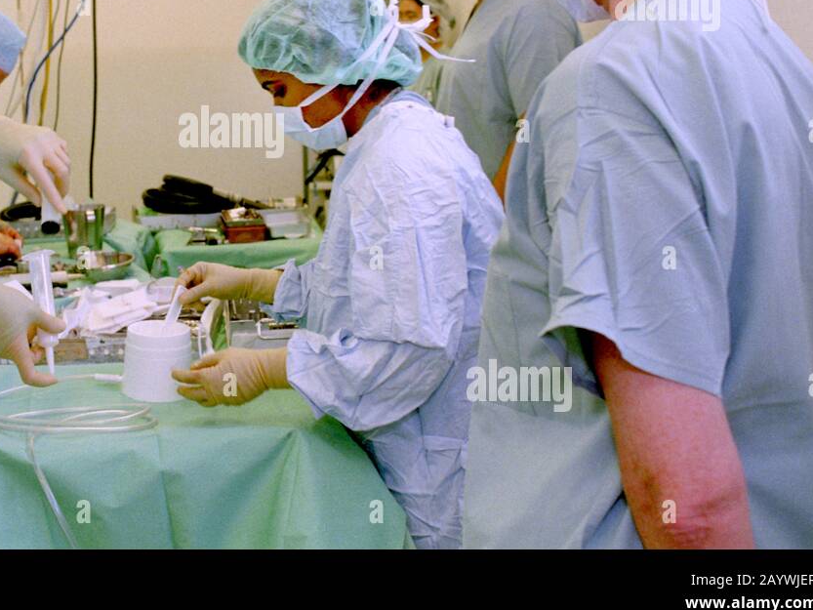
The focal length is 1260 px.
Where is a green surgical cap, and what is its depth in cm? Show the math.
Position in the image: (325, 36)
Edge pixels: (244, 24), (420, 50)
Apparent size = sqrt((420 - 244)**2 + (50 - 24)**2) = 178 px
Real size ~ 25.1 cm
Depth = focal length * real size / apparent size = 1260 * 25.1 / 178 = 177.7 cm
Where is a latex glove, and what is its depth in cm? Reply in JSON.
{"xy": [3, 322], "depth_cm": 171.4}
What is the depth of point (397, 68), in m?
1.805
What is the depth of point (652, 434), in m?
1.111
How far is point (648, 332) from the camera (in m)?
1.112
